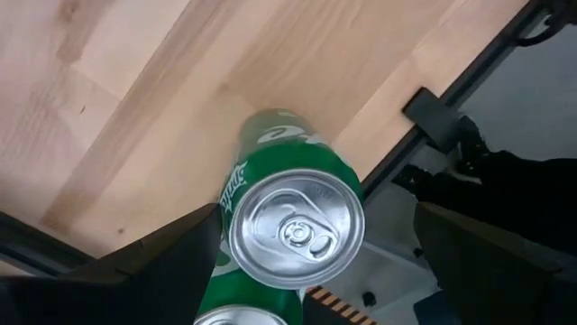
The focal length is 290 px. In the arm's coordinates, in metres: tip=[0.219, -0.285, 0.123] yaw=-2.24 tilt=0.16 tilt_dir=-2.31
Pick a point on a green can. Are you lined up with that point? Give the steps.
Green can: pixel (297, 225)
Spot straight below the gripper: (315, 210)
Offset right in the picture ≈ -0.006 m
Offset up in the picture ≈ -0.005 m
Picture right, in the arm's axes = (cos(yaw), sin(yaw)) = (cos(-2.24), sin(-2.24)) = (-0.620, -0.784)
Picture up, in the arm's axes = (-sin(yaw), cos(yaw)) = (0.784, -0.620)
Move = offset right × picture right + offset up × picture up = -0.006 × (-0.620, -0.784) + (-0.005) × (0.784, -0.620) = (0.000, 0.008) m
Goal = tip + move = (0.219, -0.285) + (0.000, 0.008) = (0.219, -0.277) m
Length of the move = √(0.000² + 0.008²) = 0.008 m
Lined up (within 0.02 m)? 0.008 < 0.02, so yes
